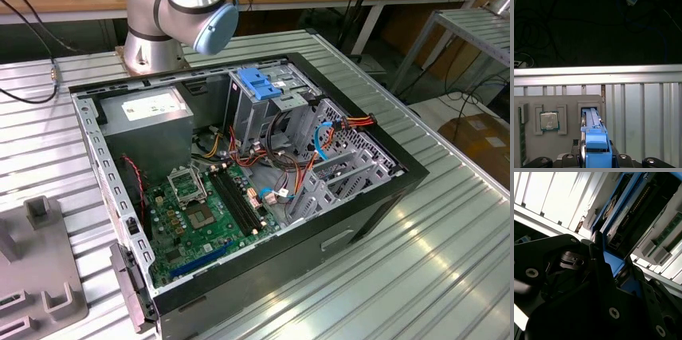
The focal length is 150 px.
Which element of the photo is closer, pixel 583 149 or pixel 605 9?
pixel 583 149

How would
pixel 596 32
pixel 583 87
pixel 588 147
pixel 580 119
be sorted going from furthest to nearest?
pixel 596 32
pixel 583 87
pixel 580 119
pixel 588 147

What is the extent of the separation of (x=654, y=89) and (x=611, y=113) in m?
0.101

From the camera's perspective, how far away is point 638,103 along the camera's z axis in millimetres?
319

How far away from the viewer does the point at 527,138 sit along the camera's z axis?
0.288 m

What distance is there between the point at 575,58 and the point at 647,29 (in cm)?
59.1

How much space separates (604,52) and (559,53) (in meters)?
0.344

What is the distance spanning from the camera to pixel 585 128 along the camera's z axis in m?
0.148

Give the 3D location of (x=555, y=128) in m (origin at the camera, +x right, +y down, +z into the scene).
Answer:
(-0.082, 0.087, 0.283)

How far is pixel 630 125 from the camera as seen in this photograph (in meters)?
0.317

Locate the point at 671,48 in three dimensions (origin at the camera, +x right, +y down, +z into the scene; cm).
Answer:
(55.9, -26.9, 120.2)

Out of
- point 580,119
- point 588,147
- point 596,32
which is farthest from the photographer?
point 596,32

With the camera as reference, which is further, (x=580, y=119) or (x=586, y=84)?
(x=586, y=84)

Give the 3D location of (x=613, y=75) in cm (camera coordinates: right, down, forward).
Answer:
(3.1, -1.7, 31.4)

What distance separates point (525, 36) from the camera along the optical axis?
3.588 ft

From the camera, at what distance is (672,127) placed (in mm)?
325

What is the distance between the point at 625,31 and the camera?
116.3 cm

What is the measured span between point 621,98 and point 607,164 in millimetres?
209

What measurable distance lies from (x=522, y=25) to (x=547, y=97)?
1.039 m

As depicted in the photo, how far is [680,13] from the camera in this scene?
1.201m

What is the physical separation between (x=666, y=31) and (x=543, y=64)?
3.155ft

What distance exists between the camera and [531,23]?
1096mm
